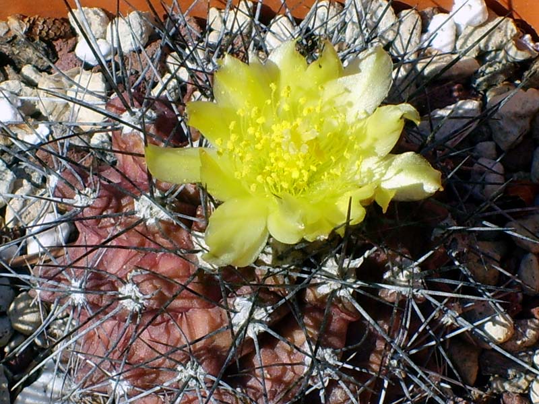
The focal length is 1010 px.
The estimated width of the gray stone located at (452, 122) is 8 millimetres.
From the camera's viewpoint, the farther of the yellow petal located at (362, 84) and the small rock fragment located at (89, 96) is the small rock fragment.
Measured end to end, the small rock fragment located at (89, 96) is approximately 13 millimetres.
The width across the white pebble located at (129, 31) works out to 8 millimetres.
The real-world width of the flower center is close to 23 millimetres.
